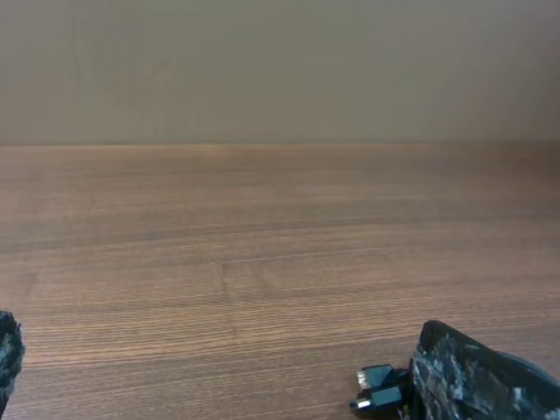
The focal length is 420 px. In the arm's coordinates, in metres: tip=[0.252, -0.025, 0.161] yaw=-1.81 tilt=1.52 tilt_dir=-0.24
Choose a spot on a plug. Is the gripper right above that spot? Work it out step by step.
Plug: at (377, 396)
Going straight down, the gripper lands: below the picture
Error right in the picture ≈ 0.103 m
Error up in the picture ≈ 0.095 m
Picture right, in the arm's axes = (cos(yaw), sin(yaw)) = (cos(-1.81), sin(-1.81)) = (-0.237, -0.972)
Picture up, in the arm's axes = (-sin(yaw), cos(yaw)) = (0.972, -0.237)
Move = error right × picture right + error up × picture up = 0.103 × (-0.237, -0.972) + 0.095 × (0.972, -0.237) = (0.068, -0.123) m
Target = tip + move = (0.252, -0.025) + (0.068, -0.123) = (0.320, -0.148) m
Distance to move = √(0.068² + (-0.123)²) = 0.141 m
Lined up (within 0.02 m)? 0.141 ≥ 0.02, so no
